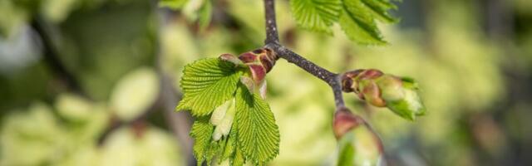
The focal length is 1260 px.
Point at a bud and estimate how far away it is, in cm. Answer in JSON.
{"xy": [385, 91], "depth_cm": 21.3}
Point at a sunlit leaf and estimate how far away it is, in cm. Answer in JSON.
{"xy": [207, 85], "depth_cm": 21.5}
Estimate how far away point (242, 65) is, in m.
0.211
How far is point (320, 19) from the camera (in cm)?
24.1
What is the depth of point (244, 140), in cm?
21.1
